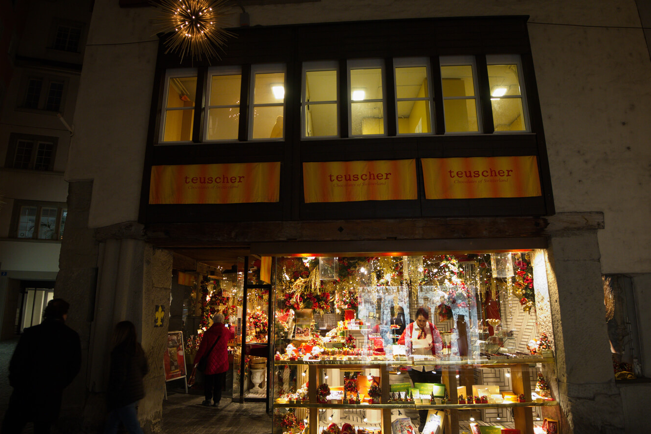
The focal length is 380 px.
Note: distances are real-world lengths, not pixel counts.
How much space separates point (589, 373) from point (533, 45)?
6177 millimetres

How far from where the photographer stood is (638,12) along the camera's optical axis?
7756 mm

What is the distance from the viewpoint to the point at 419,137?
23.7 feet

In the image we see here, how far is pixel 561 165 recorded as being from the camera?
6943 mm

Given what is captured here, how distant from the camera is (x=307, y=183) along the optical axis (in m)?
7.10

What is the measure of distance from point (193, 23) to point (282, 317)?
16.8ft

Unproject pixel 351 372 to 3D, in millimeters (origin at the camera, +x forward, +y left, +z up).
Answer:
(6468, -459, -2718)

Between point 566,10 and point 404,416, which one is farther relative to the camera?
point 566,10

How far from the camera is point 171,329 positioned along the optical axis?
1098cm

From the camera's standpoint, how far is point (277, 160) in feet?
23.9

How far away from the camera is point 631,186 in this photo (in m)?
6.80

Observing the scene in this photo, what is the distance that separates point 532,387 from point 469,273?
219 cm

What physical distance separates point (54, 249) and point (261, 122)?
17.5 meters

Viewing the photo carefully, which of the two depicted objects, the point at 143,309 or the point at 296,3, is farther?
the point at 296,3

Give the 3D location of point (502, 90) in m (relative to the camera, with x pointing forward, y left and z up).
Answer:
(7.79, -3.61, 2.58)

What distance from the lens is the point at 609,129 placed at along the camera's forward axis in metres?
7.10

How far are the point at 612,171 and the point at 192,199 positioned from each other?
7.79 meters

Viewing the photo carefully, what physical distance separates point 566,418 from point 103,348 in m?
7.82

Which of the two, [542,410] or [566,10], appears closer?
[542,410]

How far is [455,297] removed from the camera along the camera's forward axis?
7293 mm

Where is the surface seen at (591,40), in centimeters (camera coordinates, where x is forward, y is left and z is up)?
(760, -528, 351)
